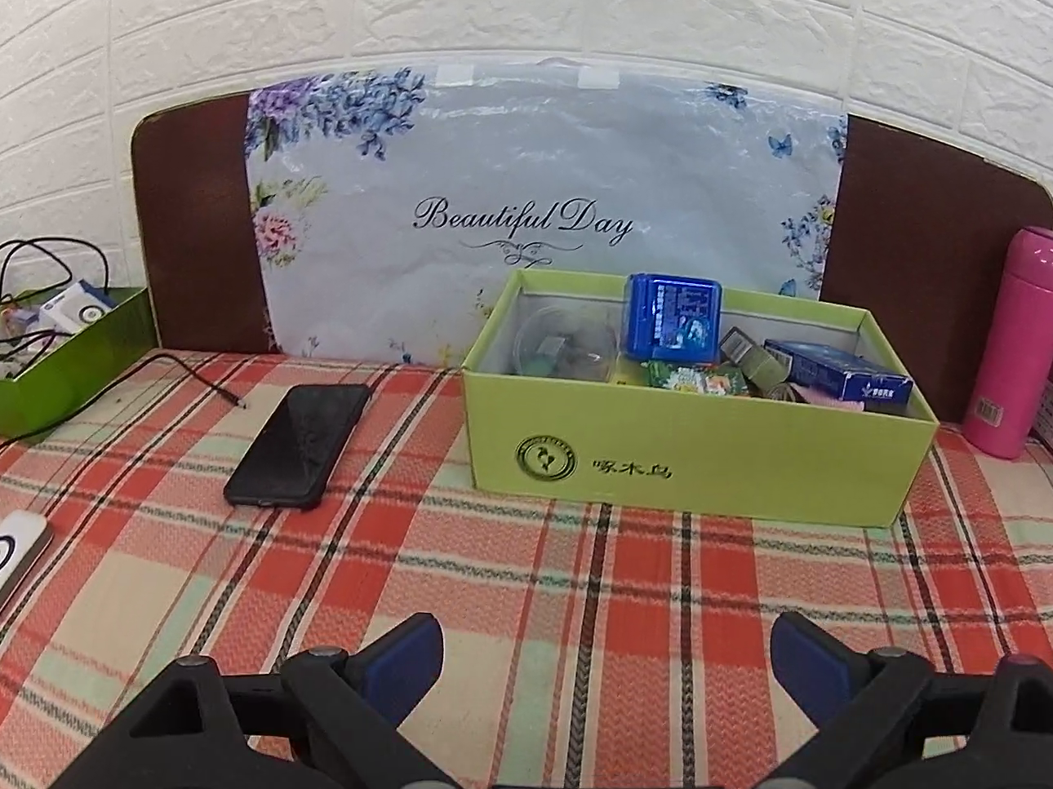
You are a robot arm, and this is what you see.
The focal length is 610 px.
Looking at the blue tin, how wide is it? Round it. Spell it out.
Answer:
Six centimetres.
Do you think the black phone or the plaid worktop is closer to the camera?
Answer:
The plaid worktop.
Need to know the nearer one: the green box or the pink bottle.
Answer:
The green box.
